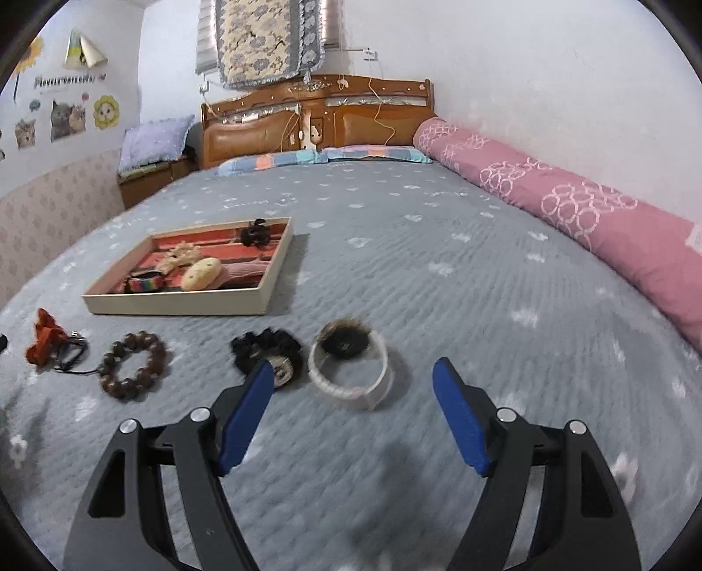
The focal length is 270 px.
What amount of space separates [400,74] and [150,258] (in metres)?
2.086

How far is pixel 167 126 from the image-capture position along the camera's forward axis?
143.4cm

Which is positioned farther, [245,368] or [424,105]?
[424,105]

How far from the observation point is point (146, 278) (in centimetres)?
31.9

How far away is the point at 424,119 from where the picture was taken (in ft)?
5.354

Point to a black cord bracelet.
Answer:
(70, 354)

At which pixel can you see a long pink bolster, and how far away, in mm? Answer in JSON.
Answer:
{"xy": [571, 211], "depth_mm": 446}

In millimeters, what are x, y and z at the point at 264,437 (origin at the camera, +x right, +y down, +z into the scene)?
(-62, 105, 163)

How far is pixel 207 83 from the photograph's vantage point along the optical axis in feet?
4.845

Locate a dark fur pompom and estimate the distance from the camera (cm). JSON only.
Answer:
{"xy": [349, 367], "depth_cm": 22.4}

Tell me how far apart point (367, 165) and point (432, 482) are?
137.4 cm

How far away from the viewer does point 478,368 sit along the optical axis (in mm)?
207

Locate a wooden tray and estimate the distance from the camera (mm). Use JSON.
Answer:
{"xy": [176, 303], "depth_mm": 275}

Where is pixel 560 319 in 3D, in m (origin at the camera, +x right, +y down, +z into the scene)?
(0.242, 0.036, 0.244)

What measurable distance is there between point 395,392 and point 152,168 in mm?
2154

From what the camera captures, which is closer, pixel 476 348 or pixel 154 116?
pixel 476 348

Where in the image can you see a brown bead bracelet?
(132, 365)

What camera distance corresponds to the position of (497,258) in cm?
37.9

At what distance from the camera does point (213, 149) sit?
1656 millimetres

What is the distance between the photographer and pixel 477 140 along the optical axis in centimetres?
109.3

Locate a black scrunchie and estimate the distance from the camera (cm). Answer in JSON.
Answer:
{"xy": [266, 352], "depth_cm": 21.3}

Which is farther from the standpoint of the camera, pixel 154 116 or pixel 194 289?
pixel 154 116

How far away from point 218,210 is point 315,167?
730 millimetres
